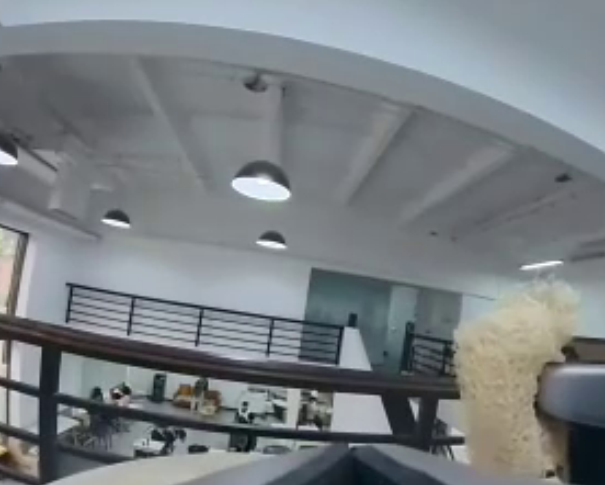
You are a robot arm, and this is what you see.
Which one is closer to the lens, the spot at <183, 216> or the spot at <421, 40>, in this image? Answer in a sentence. The spot at <421, 40> is closer.
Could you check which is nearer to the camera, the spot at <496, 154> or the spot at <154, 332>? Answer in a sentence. The spot at <496, 154> is nearer the lens.
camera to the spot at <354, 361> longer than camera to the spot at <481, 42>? Yes.
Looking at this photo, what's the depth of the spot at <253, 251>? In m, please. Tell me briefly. Around 6.68 meters.
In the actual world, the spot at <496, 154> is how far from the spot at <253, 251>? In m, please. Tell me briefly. Roughly 4.70 meters.
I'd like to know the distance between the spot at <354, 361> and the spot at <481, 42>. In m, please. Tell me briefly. Somewhere around 5.43 meters.
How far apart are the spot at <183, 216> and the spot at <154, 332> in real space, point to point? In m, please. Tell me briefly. Around 2.38 meters.
